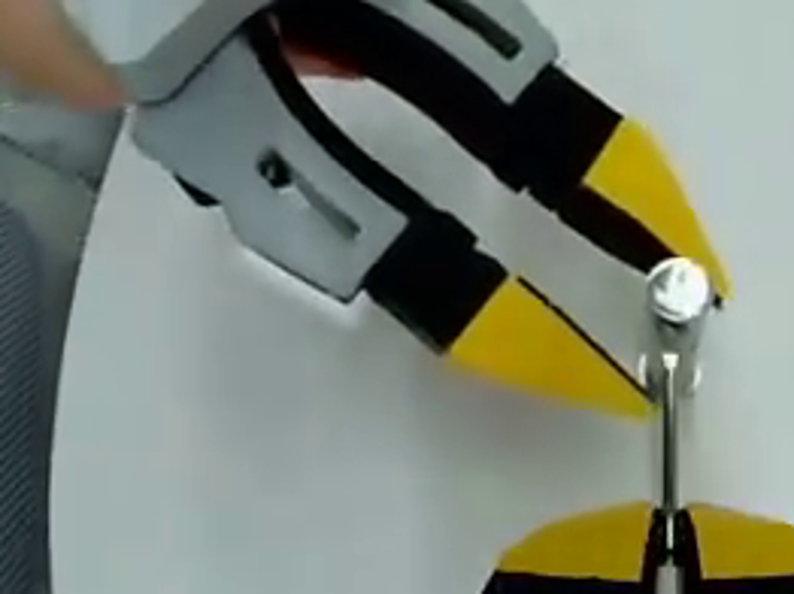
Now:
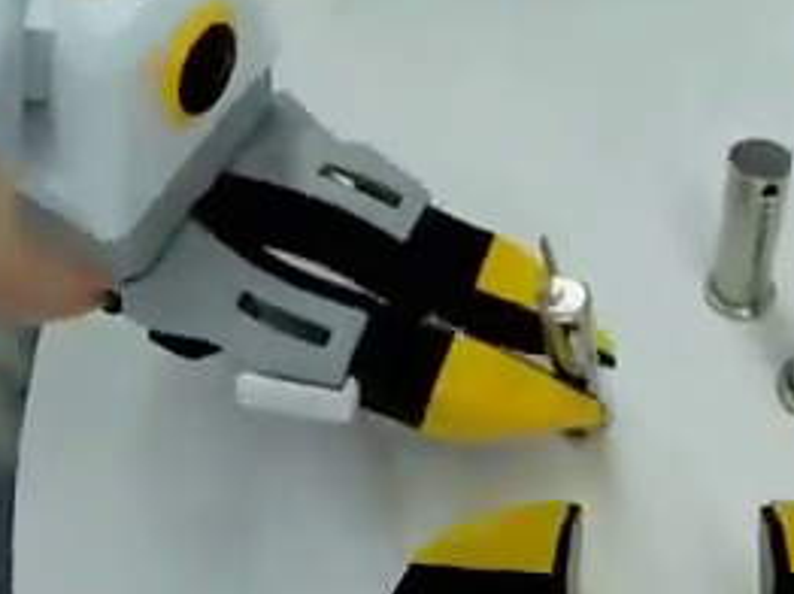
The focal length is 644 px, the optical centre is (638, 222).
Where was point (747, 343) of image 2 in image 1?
out of view
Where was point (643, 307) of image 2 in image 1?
[782, 226]
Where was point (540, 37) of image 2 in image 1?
out of view
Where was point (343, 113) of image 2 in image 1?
out of view
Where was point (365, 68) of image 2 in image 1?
out of view
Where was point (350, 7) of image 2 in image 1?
out of view
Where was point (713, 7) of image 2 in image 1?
out of view
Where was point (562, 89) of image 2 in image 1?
out of view
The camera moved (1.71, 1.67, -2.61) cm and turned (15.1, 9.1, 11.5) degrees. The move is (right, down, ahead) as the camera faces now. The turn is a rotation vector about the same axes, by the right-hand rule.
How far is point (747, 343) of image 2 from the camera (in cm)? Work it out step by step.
In image 1: out of view, so can't triangulate
Estimated depth ~ 21.7 cm
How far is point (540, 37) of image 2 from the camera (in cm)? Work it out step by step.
In image 1: out of view, so can't triangulate
Estimated depth ~ 36.3 cm
